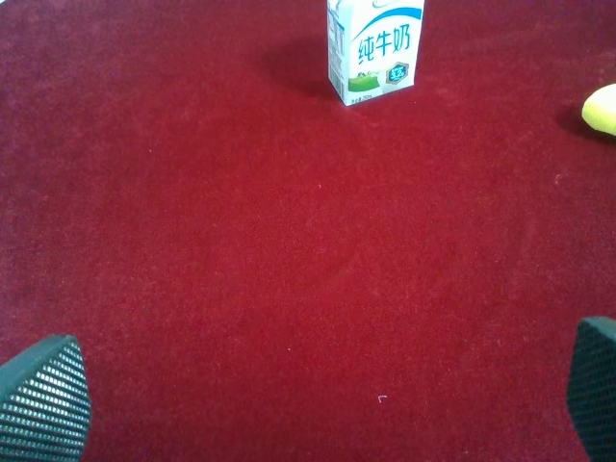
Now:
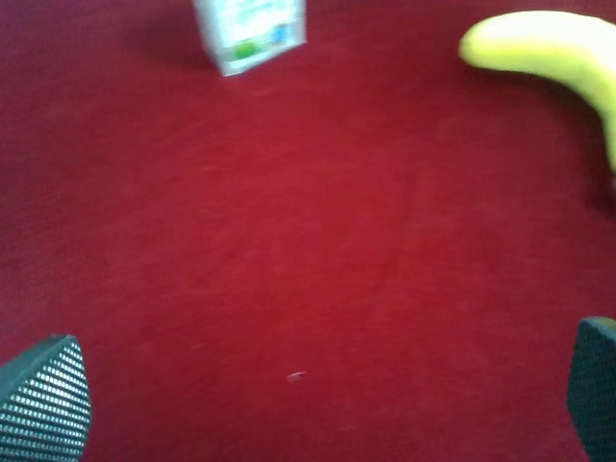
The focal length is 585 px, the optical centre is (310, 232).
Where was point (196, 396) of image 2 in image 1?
[280, 398]
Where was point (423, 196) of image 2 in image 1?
[529, 246]
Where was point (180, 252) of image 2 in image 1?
[282, 259]
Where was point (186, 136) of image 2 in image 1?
[302, 154]
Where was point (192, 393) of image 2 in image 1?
[277, 395]
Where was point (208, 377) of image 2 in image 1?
[294, 383]
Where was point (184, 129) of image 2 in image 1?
[301, 147]
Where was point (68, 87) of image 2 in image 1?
[201, 95]
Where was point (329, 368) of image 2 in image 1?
[415, 397]
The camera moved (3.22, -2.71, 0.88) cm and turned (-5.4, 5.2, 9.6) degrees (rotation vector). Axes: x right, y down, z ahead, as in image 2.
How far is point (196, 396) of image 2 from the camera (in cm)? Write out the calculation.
Match in image 1: (280, 398)
Lens distortion: small
With the camera's turn undone = (280, 398) rotated by (5.4, -5.2, -9.6) degrees = (251, 348)
Shift in x = 251 - 196 = 55 px
Pixels from centre = 251 - 310 = -59 px
Depth = (focal length × move right - pixels from centre × move ahead) / shift = (585 × 3.22 - (-59) × 0.88) / 55 = (1883.7 - (-51.92)) / 55 = 1935.62 / 55 = 35.2 cm
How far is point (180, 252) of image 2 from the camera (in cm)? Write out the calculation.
Match in image 1: (282, 259)
Lens distortion: small
With the camera's turn undone = (282, 259) rotated by (5.4, -5.2, -9.6) degrees = (229, 213)
Shift in x = 229 - 180 = 49 px
Pixels from centre = 229 - 310 = -81 px
Depth = (focal length × move right - pixels from centre × move ahead) / shift = (585 × 3.22 - (-81) × 0.88) / 49 = (1883.7 - (-71.28)) / 49 = 1954.98 / 49 = 39.9 cm
